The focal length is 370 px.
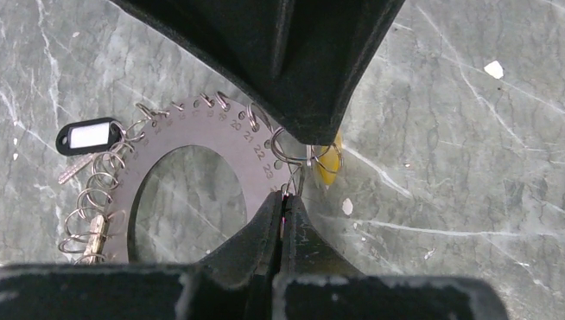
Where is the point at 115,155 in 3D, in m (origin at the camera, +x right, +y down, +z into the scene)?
(-0.104, -0.003, 0.238)

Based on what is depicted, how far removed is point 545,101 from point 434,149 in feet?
0.197

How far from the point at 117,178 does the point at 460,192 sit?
19.7 centimetres

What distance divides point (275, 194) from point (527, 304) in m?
0.131

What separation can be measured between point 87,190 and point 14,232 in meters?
0.059

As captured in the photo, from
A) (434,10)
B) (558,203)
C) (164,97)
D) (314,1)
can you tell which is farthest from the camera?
(164,97)

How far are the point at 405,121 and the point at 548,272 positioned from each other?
0.098 metres

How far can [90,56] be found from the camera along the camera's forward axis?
0.861ft

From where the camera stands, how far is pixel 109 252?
0.728 ft

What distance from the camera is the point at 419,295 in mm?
32

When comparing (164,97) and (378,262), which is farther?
(164,97)

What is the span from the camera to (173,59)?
24.4cm

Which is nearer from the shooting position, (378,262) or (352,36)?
(352,36)

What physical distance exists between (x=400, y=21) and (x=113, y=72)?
187mm

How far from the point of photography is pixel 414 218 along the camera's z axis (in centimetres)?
18.7

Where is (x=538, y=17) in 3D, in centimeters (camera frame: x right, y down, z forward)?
(13.7, -7.6, 19.0)

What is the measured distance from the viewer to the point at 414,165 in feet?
0.629

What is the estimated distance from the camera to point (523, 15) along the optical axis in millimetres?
192

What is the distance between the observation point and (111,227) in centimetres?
22.5

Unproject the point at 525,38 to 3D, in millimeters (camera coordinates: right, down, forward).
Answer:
(129, -65, 190)

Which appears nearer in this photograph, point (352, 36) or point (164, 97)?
point (352, 36)

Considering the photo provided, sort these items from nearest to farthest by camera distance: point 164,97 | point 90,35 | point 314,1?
point 314,1 → point 164,97 → point 90,35

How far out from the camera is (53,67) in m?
0.269
